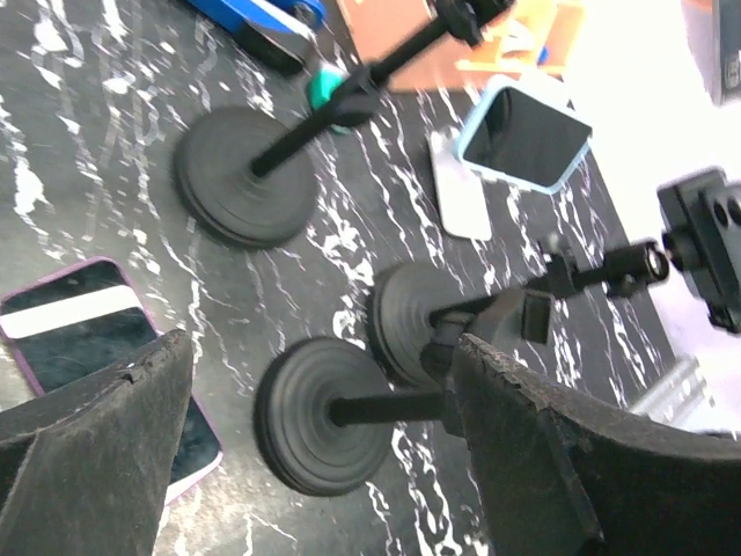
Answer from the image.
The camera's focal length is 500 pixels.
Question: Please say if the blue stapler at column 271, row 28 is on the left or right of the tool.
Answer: left

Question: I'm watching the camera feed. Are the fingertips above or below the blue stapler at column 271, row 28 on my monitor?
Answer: below

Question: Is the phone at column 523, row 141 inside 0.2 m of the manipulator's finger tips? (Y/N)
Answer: N

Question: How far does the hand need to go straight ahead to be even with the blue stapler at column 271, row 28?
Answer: 0.332 m

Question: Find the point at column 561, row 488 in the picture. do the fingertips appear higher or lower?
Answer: higher

